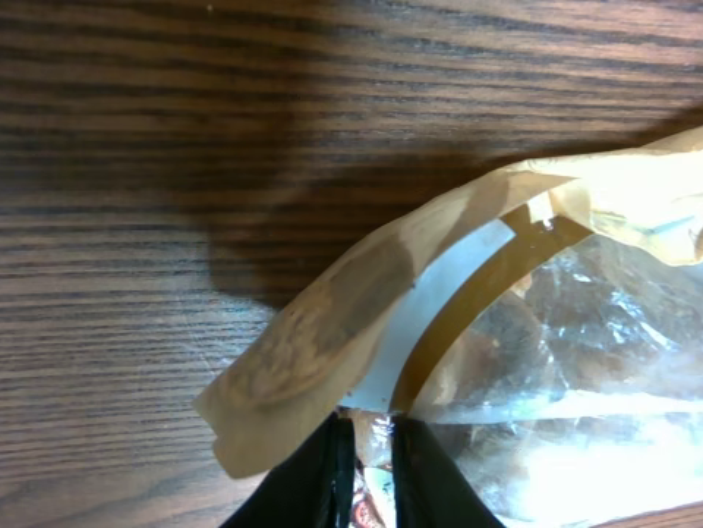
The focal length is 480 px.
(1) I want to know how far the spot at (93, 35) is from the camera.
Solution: 6.8 centimetres.
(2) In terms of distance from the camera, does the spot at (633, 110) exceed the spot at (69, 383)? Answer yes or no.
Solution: No.
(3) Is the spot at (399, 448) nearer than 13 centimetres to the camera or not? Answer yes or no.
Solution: Yes.
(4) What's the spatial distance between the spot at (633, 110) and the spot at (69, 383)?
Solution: 12.6 centimetres.
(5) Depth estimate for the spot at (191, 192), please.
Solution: 8.3 centimetres.
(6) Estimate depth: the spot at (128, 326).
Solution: 9.8 centimetres.
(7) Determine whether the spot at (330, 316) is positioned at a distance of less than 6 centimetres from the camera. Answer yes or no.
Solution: No.
